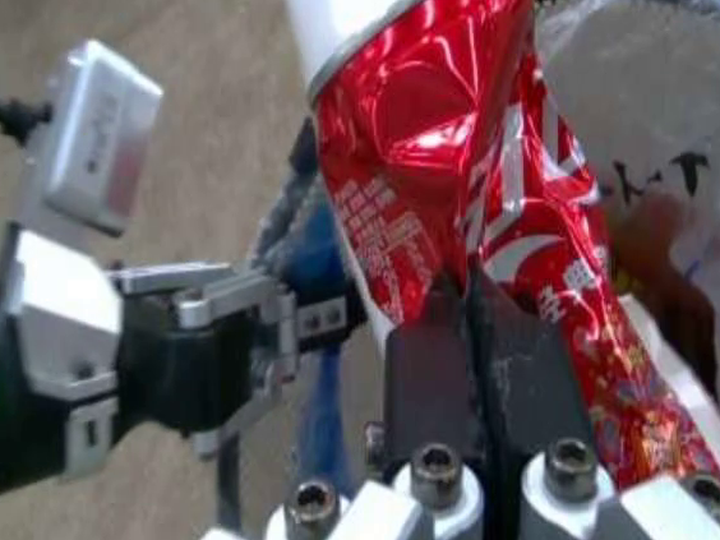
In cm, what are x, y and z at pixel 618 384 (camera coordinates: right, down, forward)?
(6.0, 2.0, 14.0)

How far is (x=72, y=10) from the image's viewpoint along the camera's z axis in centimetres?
127.8

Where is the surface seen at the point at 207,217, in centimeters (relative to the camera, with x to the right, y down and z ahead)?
(-20.4, -5.4, 86.8)

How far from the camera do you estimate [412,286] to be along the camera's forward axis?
0.14 m

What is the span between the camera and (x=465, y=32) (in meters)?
0.13

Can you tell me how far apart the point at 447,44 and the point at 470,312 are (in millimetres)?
42

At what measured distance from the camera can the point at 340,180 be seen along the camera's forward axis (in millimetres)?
142

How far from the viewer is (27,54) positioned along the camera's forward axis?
1252 mm

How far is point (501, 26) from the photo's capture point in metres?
0.13

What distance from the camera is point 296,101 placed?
924 mm

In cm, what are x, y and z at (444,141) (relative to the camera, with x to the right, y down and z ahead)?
(1.8, -2.0, 12.8)

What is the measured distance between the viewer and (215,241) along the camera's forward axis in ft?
2.75

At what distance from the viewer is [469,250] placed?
5.30 inches
